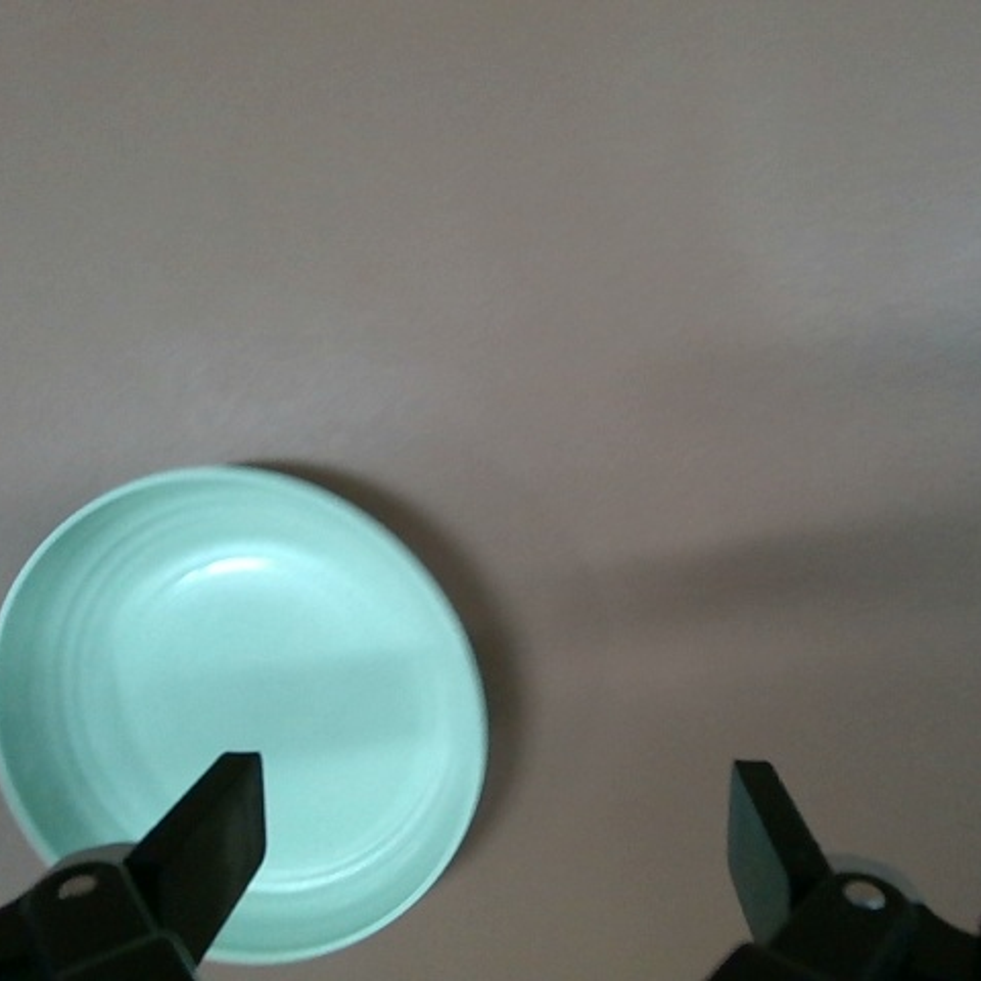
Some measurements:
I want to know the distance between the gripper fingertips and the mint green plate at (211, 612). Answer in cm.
20.1 cm.
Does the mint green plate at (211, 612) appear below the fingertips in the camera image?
No.
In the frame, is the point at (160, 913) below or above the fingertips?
Below.
